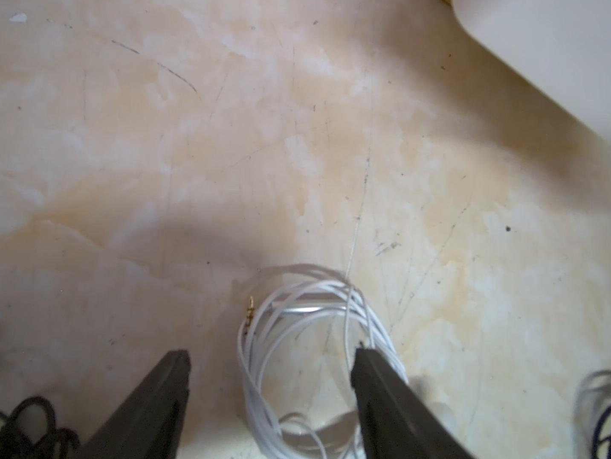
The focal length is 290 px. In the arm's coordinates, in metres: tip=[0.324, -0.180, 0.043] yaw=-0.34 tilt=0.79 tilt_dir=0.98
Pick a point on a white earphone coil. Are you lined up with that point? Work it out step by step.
White earphone coil: pixel (313, 297)
Where the gripper would land if lowered straight down: (253, 348)
Error right in the picture ≈ 0.030 m
Error up in the picture ≈ 0.019 m
Picture right, in the arm's axes = (cos(yaw), sin(yaw)) = (cos(-0.34), sin(-0.34)) = (0.943, -0.333)
Picture up, in the arm's axes = (-sin(yaw), cos(yaw)) = (0.333, 0.943)
Move = error right × picture right + error up × picture up = 0.030 × (0.943, -0.333) + 0.019 × (0.333, 0.943) = (0.035, 0.008) m
Goal = tip + move = (0.324, -0.180) + (0.035, 0.008) = (0.359, -0.172) m
Distance to move = √(0.035² + 0.008²) = 0.036 m
Lined up (within 0.02 m)? 0.036 ≥ 0.02, so no
